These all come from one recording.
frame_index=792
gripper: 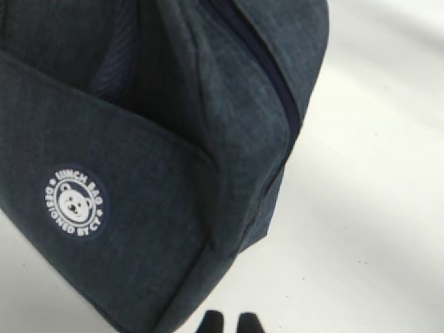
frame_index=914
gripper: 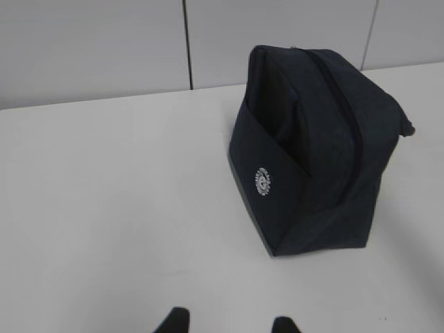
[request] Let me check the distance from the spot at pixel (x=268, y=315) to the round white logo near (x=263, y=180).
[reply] 13.9 cm.
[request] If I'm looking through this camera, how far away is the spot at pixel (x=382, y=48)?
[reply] 75.5 cm.
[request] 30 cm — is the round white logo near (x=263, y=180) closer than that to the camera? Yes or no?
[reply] No.
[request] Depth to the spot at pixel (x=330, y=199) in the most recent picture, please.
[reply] 33.3 cm.
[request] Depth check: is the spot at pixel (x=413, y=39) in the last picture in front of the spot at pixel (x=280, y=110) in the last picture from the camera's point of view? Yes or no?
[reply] No.
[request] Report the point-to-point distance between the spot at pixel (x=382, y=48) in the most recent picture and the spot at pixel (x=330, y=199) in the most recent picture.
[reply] 56.2 cm.
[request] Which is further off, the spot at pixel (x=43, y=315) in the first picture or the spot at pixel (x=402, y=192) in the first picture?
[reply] The spot at pixel (x=402, y=192) in the first picture.
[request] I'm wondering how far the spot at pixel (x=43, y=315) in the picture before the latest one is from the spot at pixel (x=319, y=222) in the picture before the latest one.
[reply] 19.9 cm.
